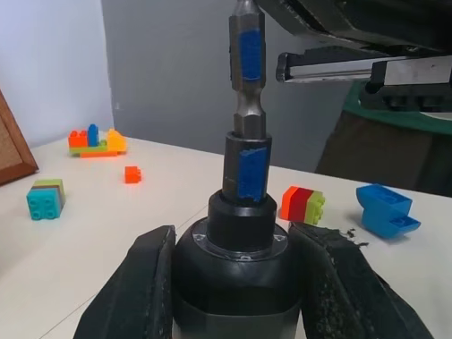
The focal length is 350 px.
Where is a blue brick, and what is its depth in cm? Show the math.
Pixel: (45, 204)
Edge pixels: (44, 188), (44, 217)
Span in the image = 217 − 188 = 29 px
Actual span ≈ 3.5 cm
Depth = focal length × actual span / span in the image = 350 × 3.5 / 29 = 42.2 cm
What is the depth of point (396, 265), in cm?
32.7
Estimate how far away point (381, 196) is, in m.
0.37
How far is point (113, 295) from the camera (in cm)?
6.7
